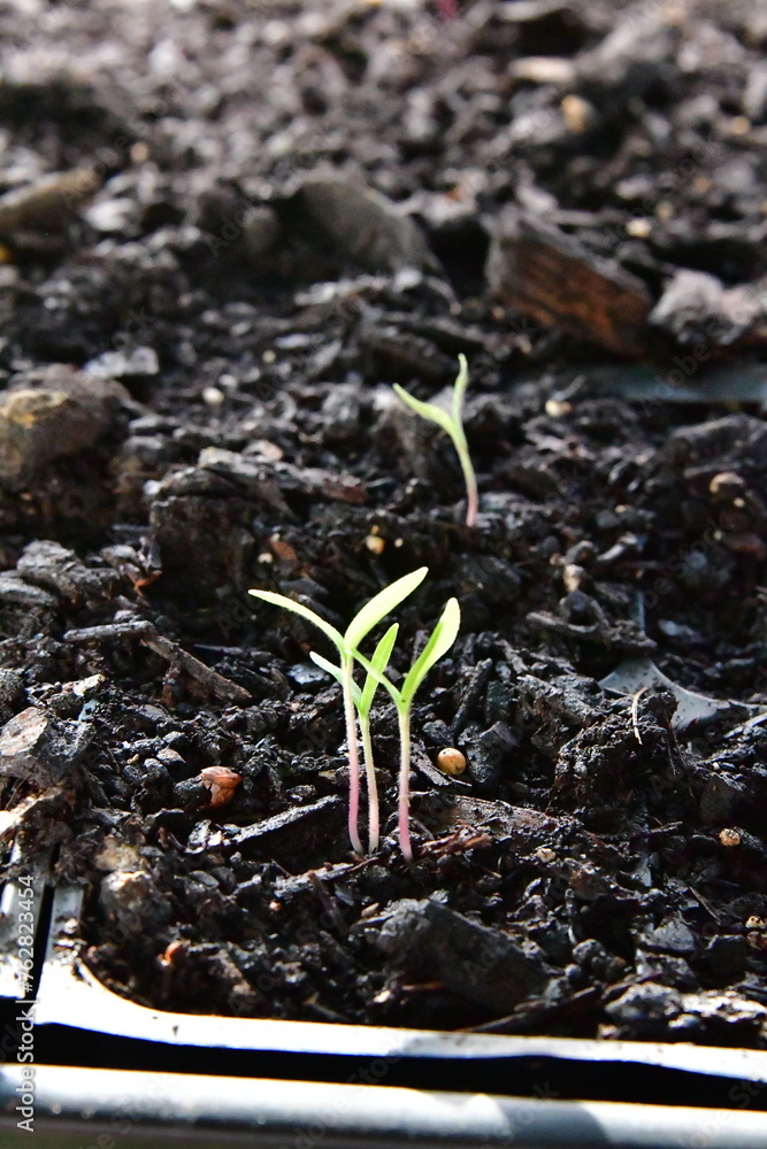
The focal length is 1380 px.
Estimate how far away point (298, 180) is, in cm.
31.7
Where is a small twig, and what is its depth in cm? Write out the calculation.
Location: (196, 669)
Endpoints: (144, 634), (248, 701)
Apparent size = √((248 − 144)² + (701 − 634)²) = 124 px
Real size ≈ 1.9 cm
Distance from the camera = focal length × real size / apparent size = 1380 × 1.9 / 124 = 21.1 cm
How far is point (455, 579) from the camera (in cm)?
23.3
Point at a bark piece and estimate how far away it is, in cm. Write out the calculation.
Location: (568, 285)
Endpoints: (495, 239), (656, 340)
Apparent size = √((656 − 495)² + (340 − 239)²) = 190 px
Real size ≈ 3.9 cm
Distance from the camera = focal length × real size / apparent size = 1380 × 3.9 / 190 = 28.3 cm
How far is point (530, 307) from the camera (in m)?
0.291
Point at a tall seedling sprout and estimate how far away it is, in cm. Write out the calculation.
Location: (351, 686)
Endpoints: (360, 610), (360, 851)
Apparent size = 851 − 610 = 241 px
Real size ≈ 3.2 cm
Distance from the camera = focal length × real size / apparent size = 1380 × 3.2 / 241 = 18.3 cm
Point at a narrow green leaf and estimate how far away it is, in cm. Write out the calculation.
Location: (432, 649)
Endpoints: (403, 701), (457, 599)
Apparent size = √((457 − 403)² + (701 − 599)²) = 115 px
Real size ≈ 1.5 cm
Distance from the camera = focal length × real size / apparent size = 1380 × 1.5 / 115 = 18.0 cm
